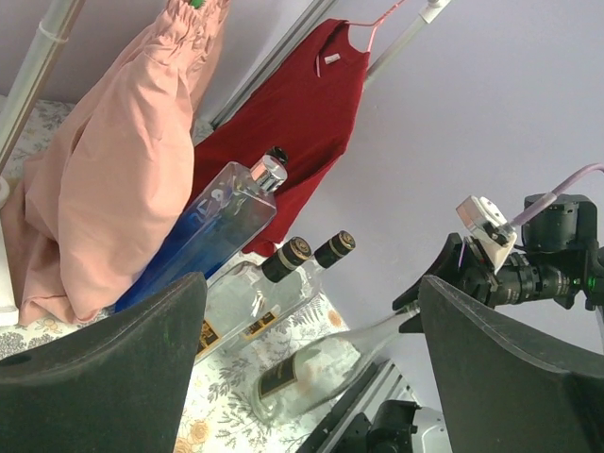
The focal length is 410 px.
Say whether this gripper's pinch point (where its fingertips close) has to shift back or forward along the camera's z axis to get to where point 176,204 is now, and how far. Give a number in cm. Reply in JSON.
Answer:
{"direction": "forward", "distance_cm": 25.6}

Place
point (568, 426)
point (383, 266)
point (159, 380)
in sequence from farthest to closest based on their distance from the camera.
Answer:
point (383, 266)
point (159, 380)
point (568, 426)

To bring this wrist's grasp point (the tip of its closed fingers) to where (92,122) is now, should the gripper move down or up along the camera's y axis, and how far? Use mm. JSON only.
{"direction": "up", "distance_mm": 109}

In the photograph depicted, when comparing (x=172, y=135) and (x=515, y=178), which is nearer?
(x=172, y=135)

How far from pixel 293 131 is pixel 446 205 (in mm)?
379

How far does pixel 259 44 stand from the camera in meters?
0.919

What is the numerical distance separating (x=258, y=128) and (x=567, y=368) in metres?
0.718

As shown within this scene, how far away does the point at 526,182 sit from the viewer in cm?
75.4

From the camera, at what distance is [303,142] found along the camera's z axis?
61.1 centimetres

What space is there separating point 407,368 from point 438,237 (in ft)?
1.074

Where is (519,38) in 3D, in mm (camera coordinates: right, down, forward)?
(398, -344, 721)

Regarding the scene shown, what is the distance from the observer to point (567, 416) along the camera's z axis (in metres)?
0.059

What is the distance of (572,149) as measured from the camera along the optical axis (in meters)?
0.708

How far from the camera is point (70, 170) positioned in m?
0.378

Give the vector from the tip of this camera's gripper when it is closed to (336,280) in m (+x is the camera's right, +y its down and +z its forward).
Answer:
(0.081, 0.113, 0.842)

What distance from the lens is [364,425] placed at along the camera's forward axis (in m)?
0.741

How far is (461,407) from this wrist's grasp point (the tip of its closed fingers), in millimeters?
65

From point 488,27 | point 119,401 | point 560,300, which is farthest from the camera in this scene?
point 488,27

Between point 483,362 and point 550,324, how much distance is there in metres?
0.800

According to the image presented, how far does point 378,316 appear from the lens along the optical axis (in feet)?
3.127

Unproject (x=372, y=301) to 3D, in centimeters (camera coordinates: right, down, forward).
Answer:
(16.8, 17.8, 95.5)

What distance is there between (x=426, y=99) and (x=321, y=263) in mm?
479

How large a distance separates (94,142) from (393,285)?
0.718 m

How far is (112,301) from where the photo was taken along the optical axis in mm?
509

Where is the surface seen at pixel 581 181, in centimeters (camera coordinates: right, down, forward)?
(49.6, -7.9, 69.1)

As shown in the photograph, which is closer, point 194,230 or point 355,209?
point 194,230

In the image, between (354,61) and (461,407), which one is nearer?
(461,407)
